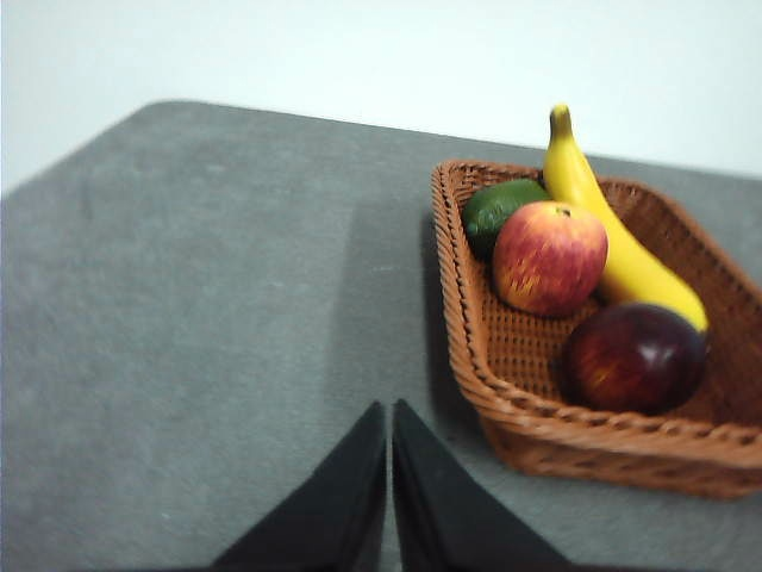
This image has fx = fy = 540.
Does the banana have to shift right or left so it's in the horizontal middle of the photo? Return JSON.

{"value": "left"}

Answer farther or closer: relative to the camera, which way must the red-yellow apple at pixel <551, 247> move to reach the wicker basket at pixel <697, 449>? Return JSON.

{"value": "closer"}

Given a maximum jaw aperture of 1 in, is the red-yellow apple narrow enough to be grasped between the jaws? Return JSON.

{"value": false}

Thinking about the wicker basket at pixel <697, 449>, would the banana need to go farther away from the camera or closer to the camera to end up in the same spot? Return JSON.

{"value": "closer"}

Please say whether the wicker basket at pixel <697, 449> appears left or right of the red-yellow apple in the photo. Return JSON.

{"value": "right"}

